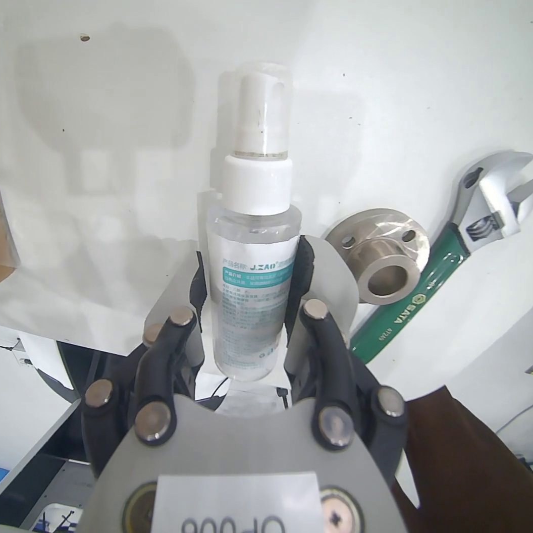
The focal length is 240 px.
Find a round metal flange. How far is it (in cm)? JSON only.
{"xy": [383, 247], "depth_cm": 11.3}
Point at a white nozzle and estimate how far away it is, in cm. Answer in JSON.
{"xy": [266, 84], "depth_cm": 7.0}
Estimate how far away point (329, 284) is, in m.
0.095
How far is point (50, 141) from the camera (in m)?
0.107
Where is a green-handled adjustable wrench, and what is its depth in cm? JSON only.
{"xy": [488, 213], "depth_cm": 10.9}
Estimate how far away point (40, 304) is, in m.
0.163
